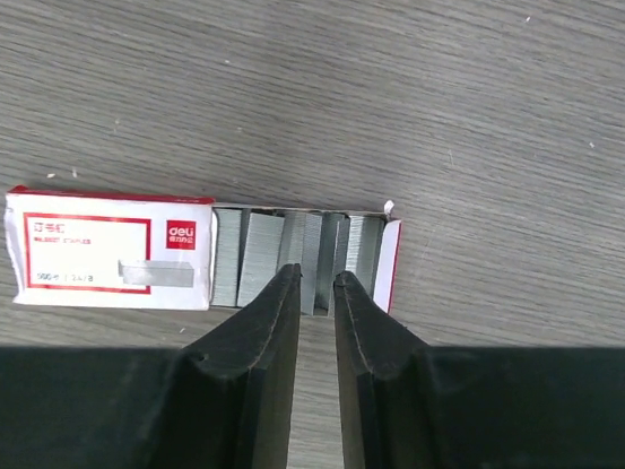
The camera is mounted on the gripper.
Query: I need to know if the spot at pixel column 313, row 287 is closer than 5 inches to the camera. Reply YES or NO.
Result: NO.
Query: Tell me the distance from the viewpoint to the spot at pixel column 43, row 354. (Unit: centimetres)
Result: Approximately 3.5 centimetres.
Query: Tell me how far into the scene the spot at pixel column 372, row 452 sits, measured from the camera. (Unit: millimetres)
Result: Approximately 63 millimetres.
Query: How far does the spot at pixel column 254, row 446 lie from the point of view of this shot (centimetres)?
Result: Approximately 6.5 centimetres.
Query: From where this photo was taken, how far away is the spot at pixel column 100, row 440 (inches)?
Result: Approximately 1.2 inches.
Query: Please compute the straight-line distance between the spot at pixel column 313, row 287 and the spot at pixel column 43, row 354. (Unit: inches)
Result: Approximately 5.2 inches.
